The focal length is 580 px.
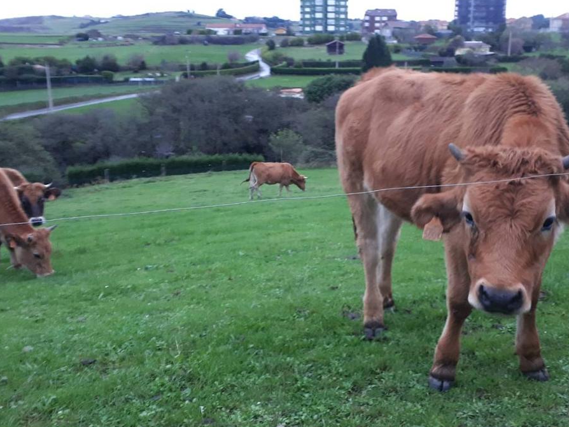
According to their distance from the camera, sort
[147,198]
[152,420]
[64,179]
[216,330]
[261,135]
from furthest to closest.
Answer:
[261,135] → [64,179] → [147,198] → [216,330] → [152,420]

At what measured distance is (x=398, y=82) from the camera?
252 inches

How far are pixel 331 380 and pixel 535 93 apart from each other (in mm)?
3060

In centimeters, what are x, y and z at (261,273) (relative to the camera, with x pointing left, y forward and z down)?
(39, 988, 102)

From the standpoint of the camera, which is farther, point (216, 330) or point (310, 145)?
point (310, 145)

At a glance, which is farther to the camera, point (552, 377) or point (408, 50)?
point (408, 50)

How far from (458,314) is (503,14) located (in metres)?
62.2

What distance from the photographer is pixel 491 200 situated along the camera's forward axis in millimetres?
3942

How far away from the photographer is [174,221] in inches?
772

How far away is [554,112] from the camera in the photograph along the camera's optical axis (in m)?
4.76

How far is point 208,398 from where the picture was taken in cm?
491

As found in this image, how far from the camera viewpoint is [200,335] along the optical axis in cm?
637

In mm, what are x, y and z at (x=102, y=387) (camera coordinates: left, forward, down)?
(1587, 5206, 1520)

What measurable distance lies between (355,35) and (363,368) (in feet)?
193

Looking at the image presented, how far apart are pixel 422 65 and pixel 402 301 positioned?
34.0 meters

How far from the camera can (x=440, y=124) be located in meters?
5.34

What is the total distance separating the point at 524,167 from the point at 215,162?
37.1m

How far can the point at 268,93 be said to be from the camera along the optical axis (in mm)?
46399

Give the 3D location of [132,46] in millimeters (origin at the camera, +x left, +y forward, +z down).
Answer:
(17865, 68303, -19684)

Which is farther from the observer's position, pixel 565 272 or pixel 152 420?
pixel 565 272

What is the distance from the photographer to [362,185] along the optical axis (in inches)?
267

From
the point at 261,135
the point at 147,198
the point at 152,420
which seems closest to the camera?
the point at 152,420

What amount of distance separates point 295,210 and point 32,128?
78.8 feet
